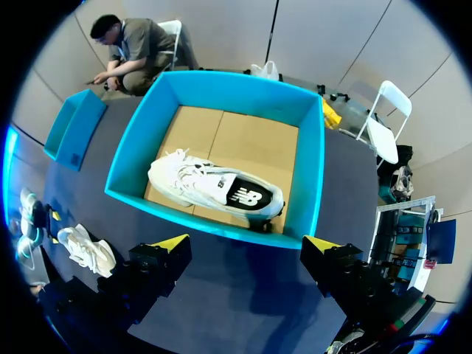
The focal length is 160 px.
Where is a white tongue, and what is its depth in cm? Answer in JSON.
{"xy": [215, 184], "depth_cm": 24.3}
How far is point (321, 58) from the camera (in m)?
0.971
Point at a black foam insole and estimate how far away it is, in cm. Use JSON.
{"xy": [246, 195], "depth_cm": 30.6}
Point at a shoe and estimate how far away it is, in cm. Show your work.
Pixel: (189, 180)
Endpoints: (208, 207), (224, 167)
Apparent size = sqrt((224 - 208)**2 + (207 - 167)**2) = 43 px
True size ~ 7.2 cm
Distance from the camera = focal length * true size / apparent size = 160 * 7.2 / 43 = 26.8 cm
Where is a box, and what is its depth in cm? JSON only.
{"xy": [281, 102], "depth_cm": 32.2}
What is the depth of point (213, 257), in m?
0.319
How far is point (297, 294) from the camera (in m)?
0.304
